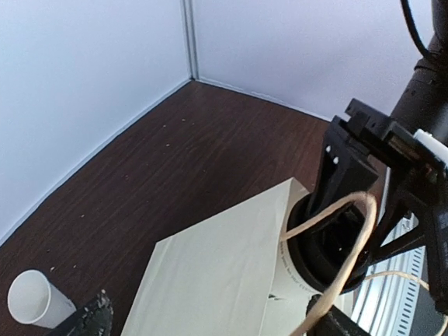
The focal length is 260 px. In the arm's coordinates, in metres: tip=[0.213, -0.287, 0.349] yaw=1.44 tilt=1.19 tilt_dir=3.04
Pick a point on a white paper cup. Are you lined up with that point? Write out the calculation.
White paper cup: at (36, 303)
Going straight down, the gripper lands: below the picture
Offset right in the picture: about -0.319 m
Offset up in the picture: about 0.057 m
Picture right, in the arm's axes = (cos(yaw), sin(yaw)) = (cos(1.44), sin(1.44)) = (0.130, 0.991)
Picture up, in the arm's axes = (-sin(yaw), cos(yaw)) = (-0.991, 0.130)
Move = offset right * picture right + offset up * picture up = -0.319 * (0.130, 0.991) + 0.057 * (-0.991, 0.130) = (-0.098, -0.309) m
Target = tip + move = (0.213, -0.287) + (-0.098, -0.309) = (0.115, -0.596) m
Length of the move = sqrt((-0.098)^2 + (-0.309)^2) = 0.324 m
Lined up (within 0.02 m)? 0.324 >= 0.02, so no
